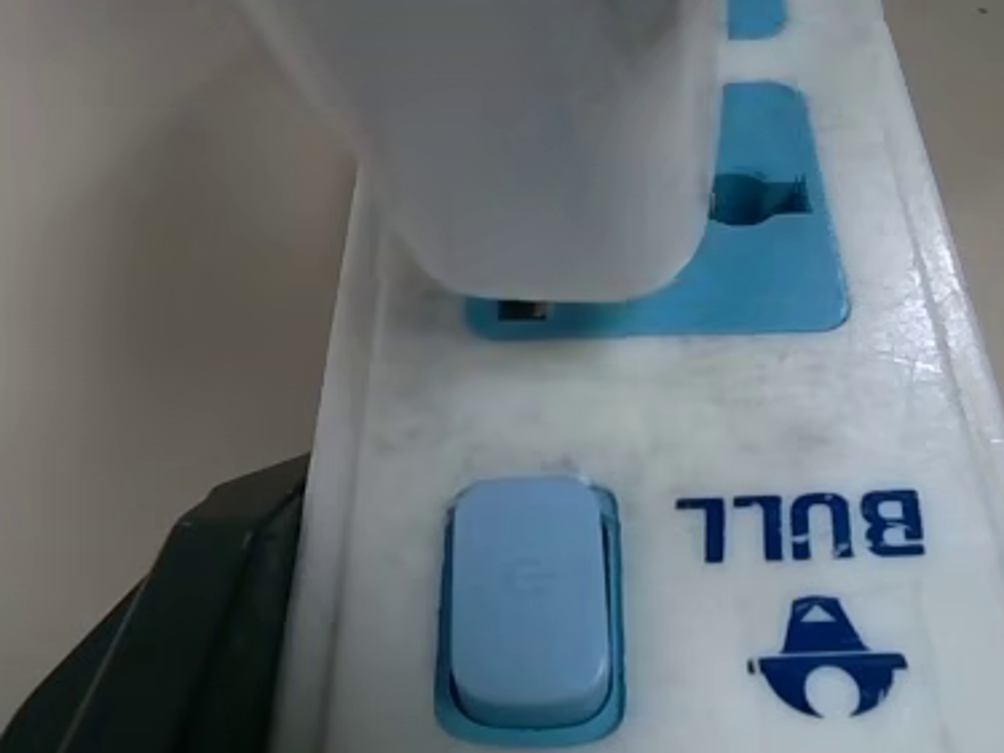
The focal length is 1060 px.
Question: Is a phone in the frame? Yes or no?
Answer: No

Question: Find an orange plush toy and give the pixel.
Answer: No orange plush toy in this image

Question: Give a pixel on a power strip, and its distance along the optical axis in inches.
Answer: <759, 542>, 3.1 inches

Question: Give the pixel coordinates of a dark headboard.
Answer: Dark headboard not visible

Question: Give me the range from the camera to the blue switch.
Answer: Approx. 2.9 inches

